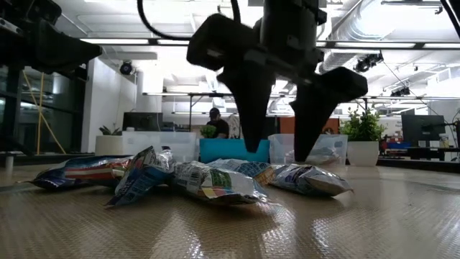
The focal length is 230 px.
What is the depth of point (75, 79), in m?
0.420
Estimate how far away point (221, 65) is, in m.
0.231
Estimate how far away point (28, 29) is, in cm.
31.4
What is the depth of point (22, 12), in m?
0.327
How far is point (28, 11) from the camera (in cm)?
33.4
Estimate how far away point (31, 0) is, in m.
0.332
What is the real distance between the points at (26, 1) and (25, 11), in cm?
1.3
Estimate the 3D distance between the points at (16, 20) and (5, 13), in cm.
2.6
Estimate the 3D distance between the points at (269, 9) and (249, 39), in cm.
7.2
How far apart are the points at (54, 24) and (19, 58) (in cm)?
10.0
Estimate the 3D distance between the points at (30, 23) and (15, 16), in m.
0.030
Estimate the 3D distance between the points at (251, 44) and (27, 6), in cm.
35.3
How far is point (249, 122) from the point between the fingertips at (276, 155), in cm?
4.5
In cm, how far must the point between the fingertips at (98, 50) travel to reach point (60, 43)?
4.8
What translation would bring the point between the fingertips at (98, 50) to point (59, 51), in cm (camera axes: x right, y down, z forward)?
-4.6, 0.7, -1.5
